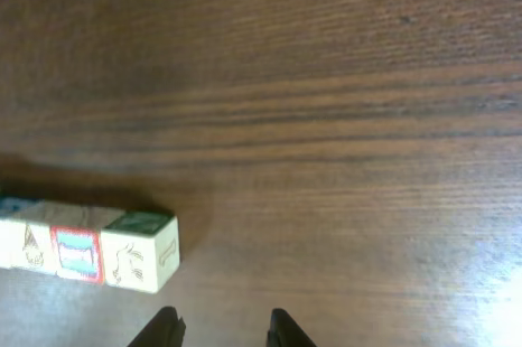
How much does the wrist need to advance for the fingertips to be even with the butterfly block at pixel column 140, row 237? (in centimetres) Tell me briefly.
Answer:
Close to 7.6 cm.
quick check: the butterfly block at pixel column 140, row 237 left or right of the tool tip
Tell me briefly.
Answer:
Left, I think.
